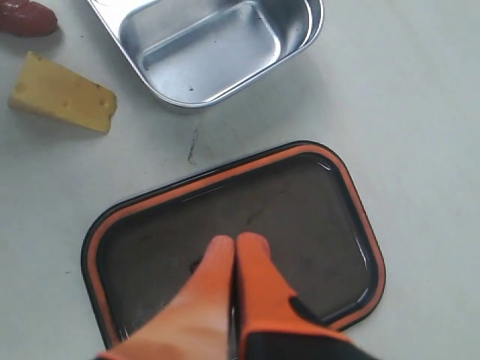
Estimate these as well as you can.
Printing this photo line by line beginning at the top, would the yellow cheese start printing earlier than the lid?

yes

In image pixels, stepping by dx = x of the lid minus x of the yellow cheese moves you which way, left or right?

right

Suppose the lid is pushed on its left side, camera view. Does it slide toward the yellow cheese?

no

